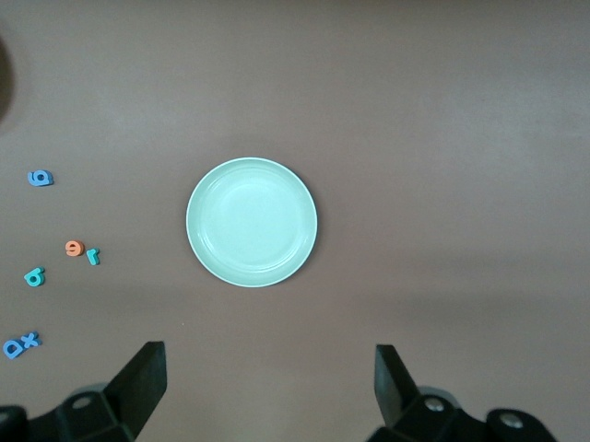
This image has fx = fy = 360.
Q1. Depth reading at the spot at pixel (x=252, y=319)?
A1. 58.6 cm.

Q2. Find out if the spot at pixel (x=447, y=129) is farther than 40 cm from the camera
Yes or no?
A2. Yes.

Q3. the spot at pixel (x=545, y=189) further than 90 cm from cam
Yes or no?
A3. No.

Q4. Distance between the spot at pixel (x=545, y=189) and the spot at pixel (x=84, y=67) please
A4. 72.9 cm.

